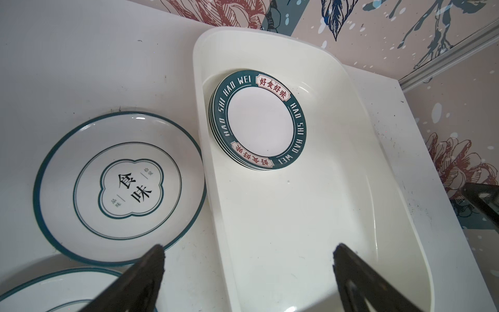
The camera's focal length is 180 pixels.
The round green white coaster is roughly 7.1 inches across.
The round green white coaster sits 12.7 inches from the camera.
